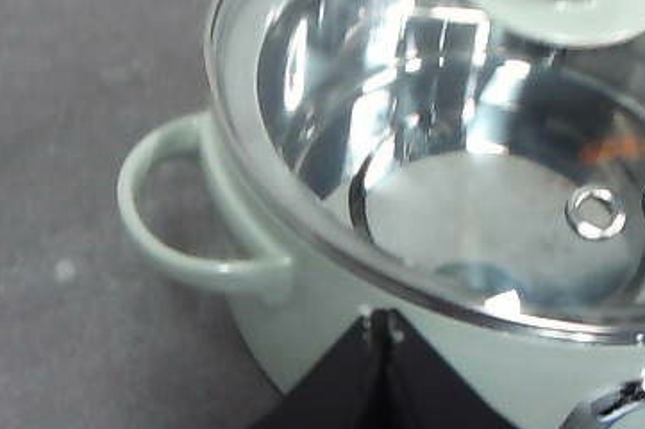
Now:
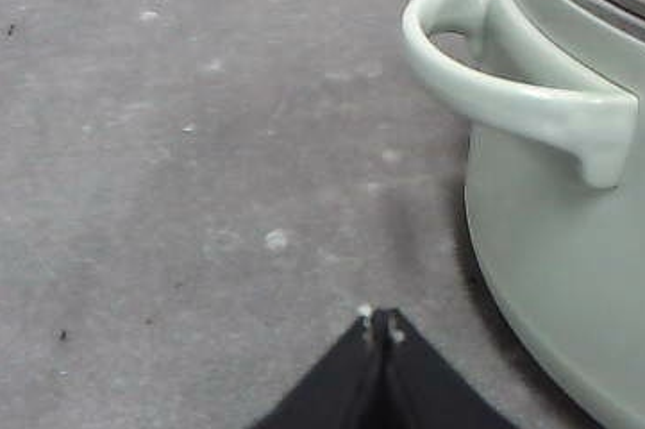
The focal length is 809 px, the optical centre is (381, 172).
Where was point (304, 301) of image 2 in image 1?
[93, 329]
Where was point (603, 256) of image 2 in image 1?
[290, 339]
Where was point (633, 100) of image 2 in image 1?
[289, 261]
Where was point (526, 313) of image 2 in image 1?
[257, 351]
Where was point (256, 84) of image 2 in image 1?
[34, 93]
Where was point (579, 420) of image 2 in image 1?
hidden
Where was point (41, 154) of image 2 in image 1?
out of view
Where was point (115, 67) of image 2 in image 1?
out of view
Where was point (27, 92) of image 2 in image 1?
out of view
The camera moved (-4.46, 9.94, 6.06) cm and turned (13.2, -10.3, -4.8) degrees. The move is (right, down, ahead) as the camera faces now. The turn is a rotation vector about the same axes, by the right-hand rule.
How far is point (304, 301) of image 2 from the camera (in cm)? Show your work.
In image 1: (93, 329)
Lens distortion: small
Without the rotation = (93, 329) rotated by (-13.2, 10.3, 4.8) degrees = (215, 502)
Disparity in y = 502 - 301 = 201 px
Pixels from centre = 502 - 172 = 330 px
Depth = (focal length * move down - pixels from centre * move ahead) / disparity = (809 * 9.94 - 330 * 6.06) / 201 = (8041.46 - 1999.8) / 201 = 6041.66 / 201 = 30.1 cm
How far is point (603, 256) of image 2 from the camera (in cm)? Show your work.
In image 1: (290, 339)
Lens distortion: small
Without the rotation = (290, 339) rotated by (-13.2, 10.3, 4.8) degrees = (412, 543)
Disparity in y = 543 - 256 = 287 px
Pixels from centre = 543 - 172 = 371 px
Depth = (focal length * move down - pixels from centre * move ahead) / disparity = (809 * 9.94 - 371 * 6.06) / 287 = (8041.46 - 2248.26) / 287 = 5793.2 / 287 = 20.2 cm
